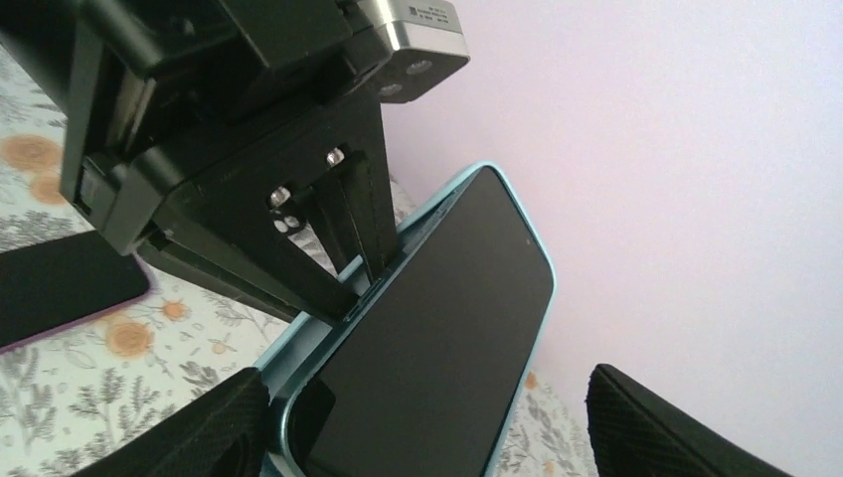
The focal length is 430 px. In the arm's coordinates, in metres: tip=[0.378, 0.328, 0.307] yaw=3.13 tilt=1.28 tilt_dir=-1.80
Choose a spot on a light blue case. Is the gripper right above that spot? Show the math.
Light blue case: pixel (308, 342)
Going straight down, the gripper lands at: (386, 422)
Gap right in the picture ≈ -0.022 m
Gap up in the picture ≈ 0.019 m
Picture right, in the arm's axes = (cos(yaw), sin(yaw)) = (cos(3.13), sin(3.13)) = (-1.000, 0.012)
Picture up, in the arm's axes = (-sin(yaw), cos(yaw)) = (-0.012, -1.000)
Move = gap right × picture right + gap up × picture up = -0.022 × (-1.000, 0.012) + 0.019 × (-0.012, -1.000) = (0.022, -0.019) m
Goal = tip + move = (0.378, 0.328) + (0.022, -0.019) = (0.400, 0.309) m
Length of the move = √(0.022² + (-0.019)²) = 0.029 m
Lined up (within 0.02 m)? 0.029 ≥ 0.02, so no
